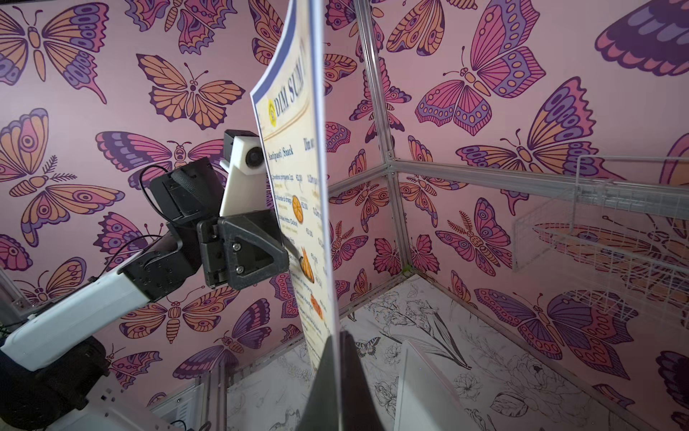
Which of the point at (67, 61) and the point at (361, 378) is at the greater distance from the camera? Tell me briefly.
The point at (67, 61), it's more distant.

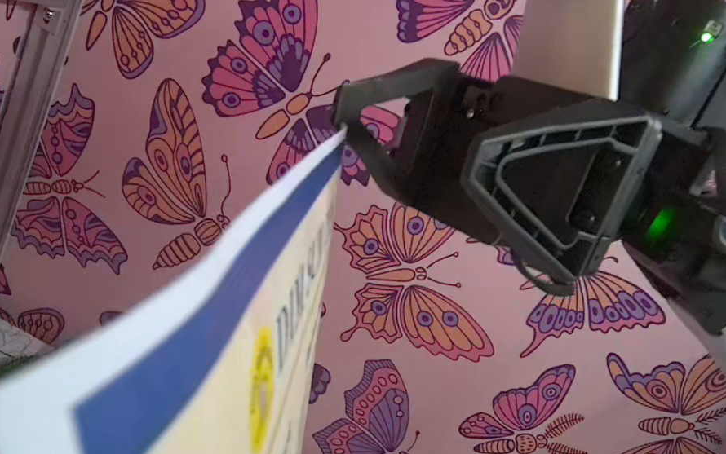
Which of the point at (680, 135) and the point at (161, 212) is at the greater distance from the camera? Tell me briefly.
The point at (161, 212), it's more distant.

